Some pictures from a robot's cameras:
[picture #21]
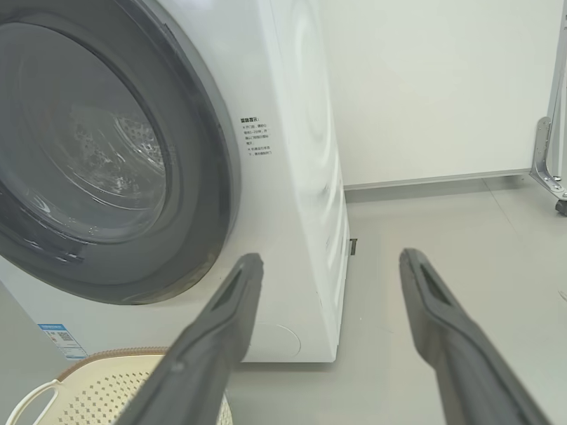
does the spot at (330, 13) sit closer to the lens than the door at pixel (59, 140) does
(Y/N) N
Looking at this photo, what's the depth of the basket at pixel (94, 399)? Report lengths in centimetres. 62.1 cm
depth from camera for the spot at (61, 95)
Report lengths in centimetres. 49.8 cm
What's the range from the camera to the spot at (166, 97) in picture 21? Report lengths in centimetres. 40.5 cm
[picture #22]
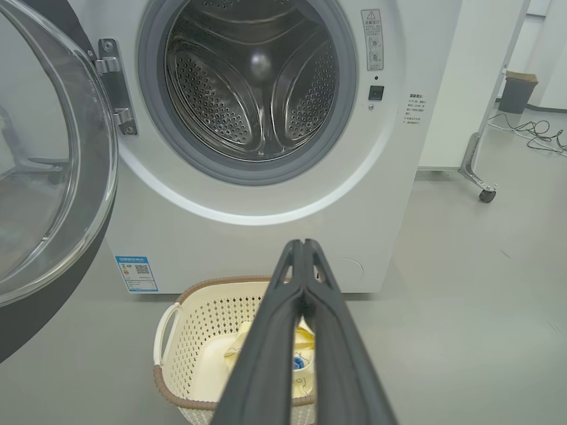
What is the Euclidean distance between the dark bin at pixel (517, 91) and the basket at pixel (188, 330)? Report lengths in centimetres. 346.6 cm
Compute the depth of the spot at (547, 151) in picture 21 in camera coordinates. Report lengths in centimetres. 96.1 cm
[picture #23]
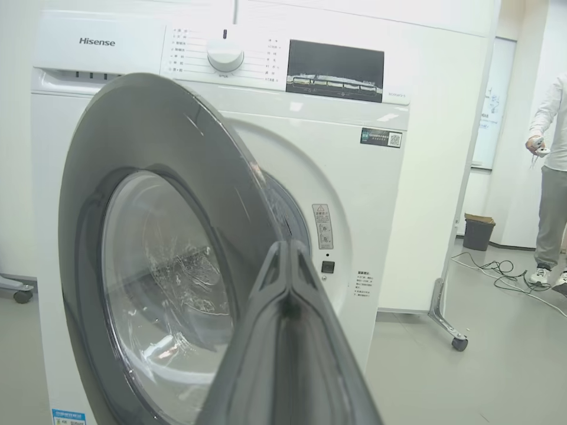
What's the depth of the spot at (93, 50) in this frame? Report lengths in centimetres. 41.7 cm
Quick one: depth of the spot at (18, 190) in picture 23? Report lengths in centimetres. 107.3 cm
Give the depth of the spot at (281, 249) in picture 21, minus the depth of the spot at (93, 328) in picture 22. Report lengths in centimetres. -12.5 cm
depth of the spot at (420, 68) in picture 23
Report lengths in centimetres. 105.7 cm
